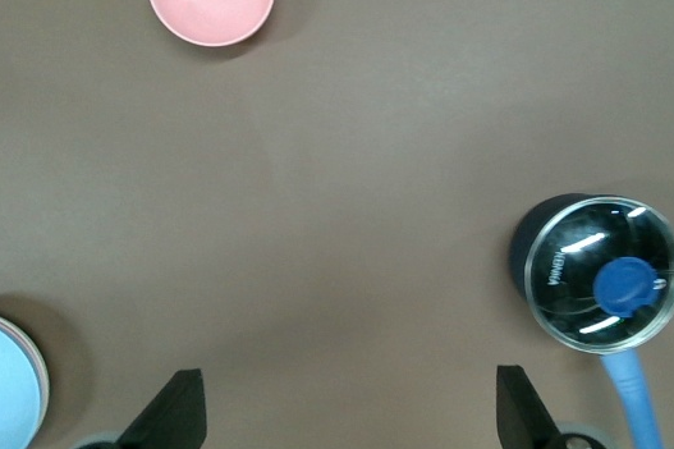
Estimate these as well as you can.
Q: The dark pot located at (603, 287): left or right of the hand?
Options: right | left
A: right
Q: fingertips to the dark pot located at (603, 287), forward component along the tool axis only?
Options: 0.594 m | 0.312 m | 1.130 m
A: 0.312 m
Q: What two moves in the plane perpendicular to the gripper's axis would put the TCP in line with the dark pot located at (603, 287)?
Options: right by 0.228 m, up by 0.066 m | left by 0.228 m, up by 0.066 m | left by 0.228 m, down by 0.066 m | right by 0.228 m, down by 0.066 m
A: right by 0.228 m, down by 0.066 m
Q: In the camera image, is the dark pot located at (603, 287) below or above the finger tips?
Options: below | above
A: above
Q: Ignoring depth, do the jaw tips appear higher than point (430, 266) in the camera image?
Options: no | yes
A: no
